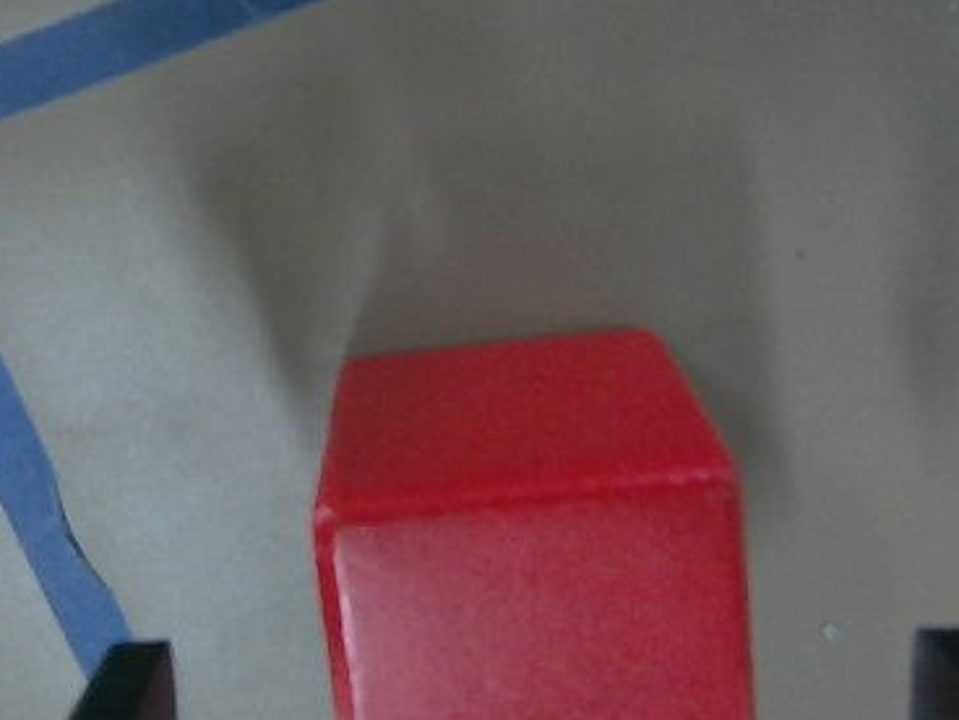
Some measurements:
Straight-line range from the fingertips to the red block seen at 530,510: 3.6 centimeters.
